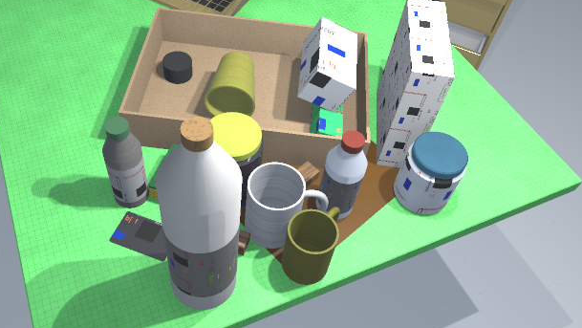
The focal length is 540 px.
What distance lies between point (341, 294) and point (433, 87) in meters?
0.896

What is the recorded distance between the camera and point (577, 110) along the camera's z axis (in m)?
2.060

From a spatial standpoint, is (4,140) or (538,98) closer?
(4,140)

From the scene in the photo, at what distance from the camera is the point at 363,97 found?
89.6 cm

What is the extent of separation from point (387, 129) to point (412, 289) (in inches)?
32.92

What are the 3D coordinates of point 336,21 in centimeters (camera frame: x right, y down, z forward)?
(9.3, -29.1, 110.5)

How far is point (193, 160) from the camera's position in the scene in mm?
500

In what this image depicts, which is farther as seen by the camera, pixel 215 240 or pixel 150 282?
pixel 150 282

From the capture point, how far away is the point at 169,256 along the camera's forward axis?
629mm

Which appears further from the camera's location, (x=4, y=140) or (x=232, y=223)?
(x=4, y=140)

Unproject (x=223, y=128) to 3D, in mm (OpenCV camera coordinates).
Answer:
(-92, -48, 732)

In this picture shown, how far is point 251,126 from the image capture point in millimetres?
740

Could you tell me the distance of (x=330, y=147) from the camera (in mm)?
829

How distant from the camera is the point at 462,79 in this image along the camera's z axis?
1.034m

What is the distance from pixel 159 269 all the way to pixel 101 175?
186 mm

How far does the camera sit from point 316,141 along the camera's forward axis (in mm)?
819

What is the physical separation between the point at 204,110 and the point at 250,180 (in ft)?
0.791
